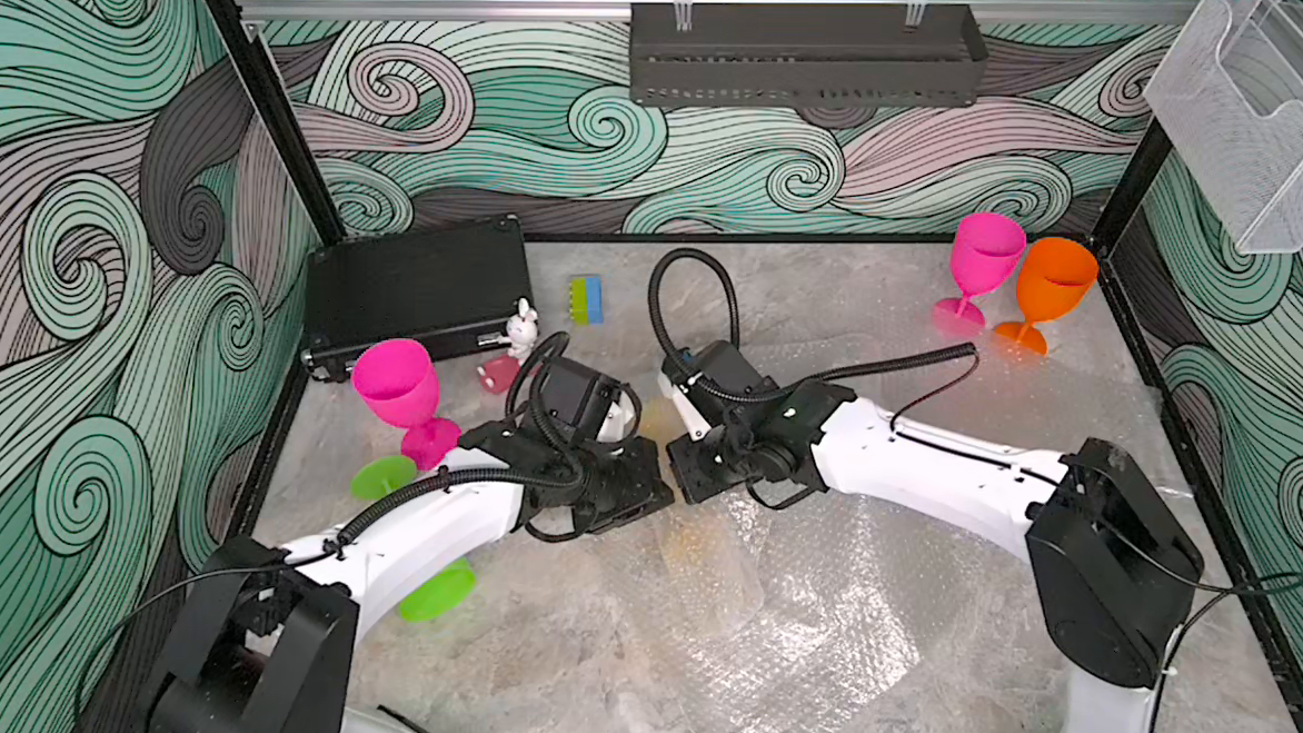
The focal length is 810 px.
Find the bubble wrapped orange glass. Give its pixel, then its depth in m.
(1056, 275), 0.994 m
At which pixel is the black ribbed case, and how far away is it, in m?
(456, 283), 1.197 m
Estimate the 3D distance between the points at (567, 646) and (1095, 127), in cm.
97.0
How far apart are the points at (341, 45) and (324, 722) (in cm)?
84.3
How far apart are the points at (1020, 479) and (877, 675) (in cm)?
39.8
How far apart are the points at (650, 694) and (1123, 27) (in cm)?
96.9
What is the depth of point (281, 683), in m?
0.426
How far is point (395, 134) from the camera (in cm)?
114.9
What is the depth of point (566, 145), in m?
1.165
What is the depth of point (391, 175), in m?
1.190
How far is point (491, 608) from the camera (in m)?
0.878
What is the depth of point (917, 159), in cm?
117.8
